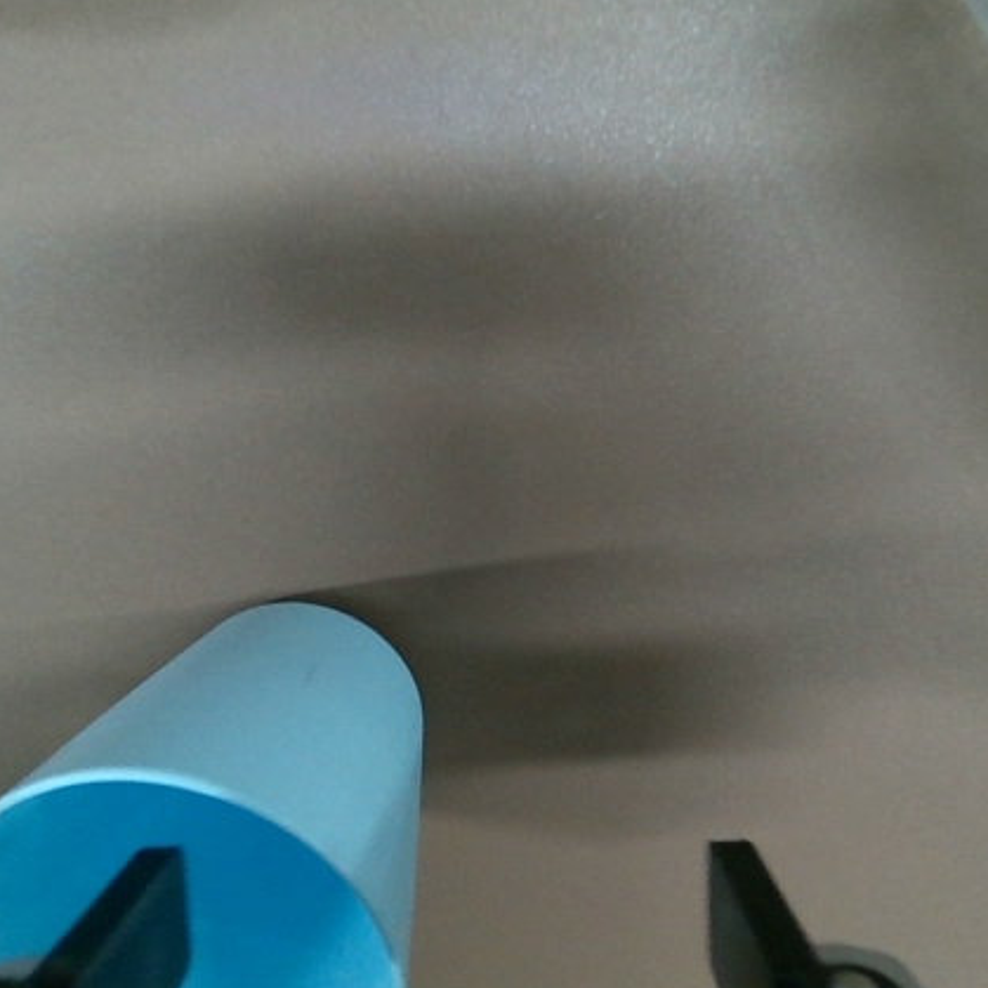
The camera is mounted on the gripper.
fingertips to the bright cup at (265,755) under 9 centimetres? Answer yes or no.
yes
